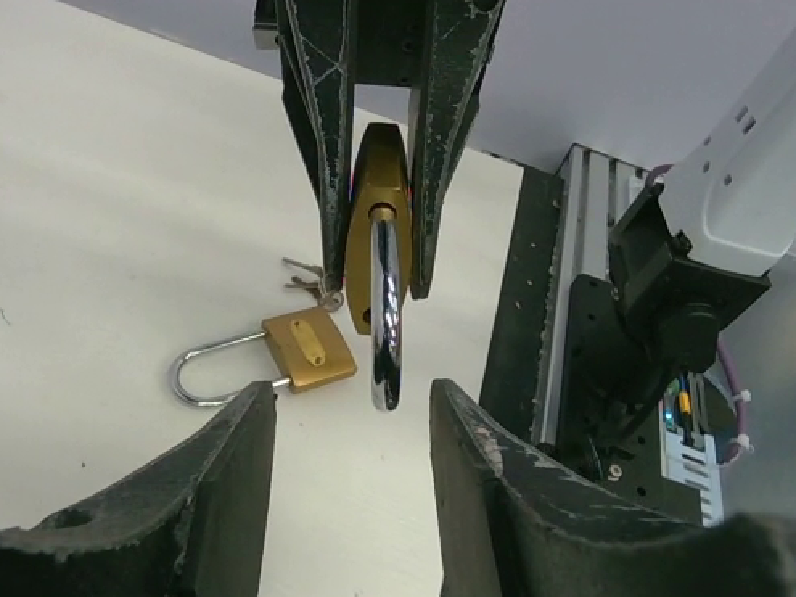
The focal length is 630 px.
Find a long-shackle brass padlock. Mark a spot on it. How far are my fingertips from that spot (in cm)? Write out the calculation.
Where the fingertips would meet: pixel (350, 392), depth: about 14.9 cm
Long-shackle brass padlock: pixel (377, 272), depth: about 14.5 cm
Ahead = object depth - fingertip depth = 14.5 - 14.9 = -0.4 cm
Right of the fingertips: about 0.6 cm
Down from the fingertips: about -2.8 cm
Straight-line distance = sqrt(ahead^2 + right^2 + down^2) = sqrt((-0.4)^2 + 0.6^2 + (-2.8)^2) = 2.9 cm
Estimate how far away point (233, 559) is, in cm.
9.3
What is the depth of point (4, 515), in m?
0.318
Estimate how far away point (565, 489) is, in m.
0.083
